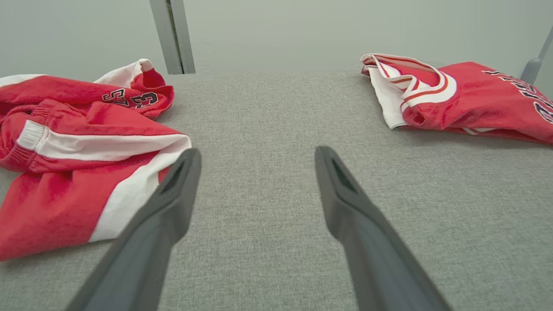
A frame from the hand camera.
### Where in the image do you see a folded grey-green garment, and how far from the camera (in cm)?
No folded grey-green garment in view, so I can't say.

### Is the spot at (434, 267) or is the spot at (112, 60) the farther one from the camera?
the spot at (112, 60)

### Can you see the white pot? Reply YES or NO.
NO

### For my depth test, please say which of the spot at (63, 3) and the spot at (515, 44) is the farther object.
the spot at (515, 44)

